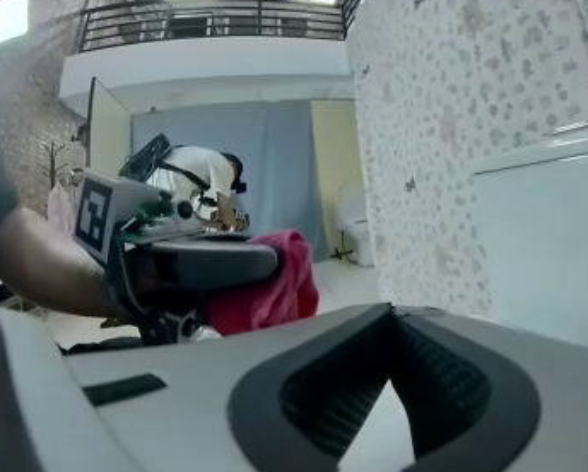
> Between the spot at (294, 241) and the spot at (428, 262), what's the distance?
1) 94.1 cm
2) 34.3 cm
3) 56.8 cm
1
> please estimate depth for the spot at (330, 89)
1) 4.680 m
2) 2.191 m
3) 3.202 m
3
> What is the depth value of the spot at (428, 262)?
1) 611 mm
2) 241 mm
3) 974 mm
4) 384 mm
3
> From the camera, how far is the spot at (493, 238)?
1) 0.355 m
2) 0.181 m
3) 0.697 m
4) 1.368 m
1
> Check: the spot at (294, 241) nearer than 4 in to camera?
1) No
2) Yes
1
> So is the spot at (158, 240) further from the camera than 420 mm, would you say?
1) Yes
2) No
2
